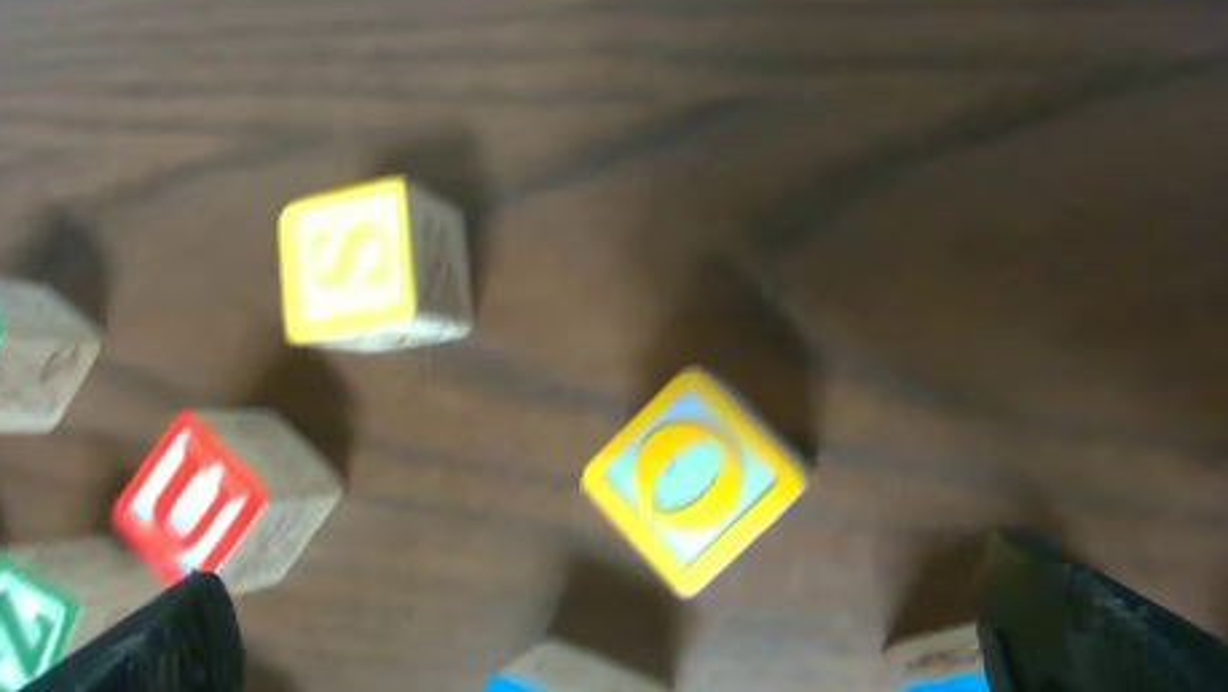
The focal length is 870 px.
Would choosing the red-lettered cube at [229, 500] be an error if the request was for whichever of the red-lettered cube at [229, 500] and the yellow-faced cube at [693, 478] is further right in the image?
[A] no
[B] yes

[B] yes

For someone standing behind the camera and facing the same way, is the yellow-faced cube at [693, 478] to their right or left of the red-lettered cube at [229, 500]?
[A] right
[B] left

[A] right

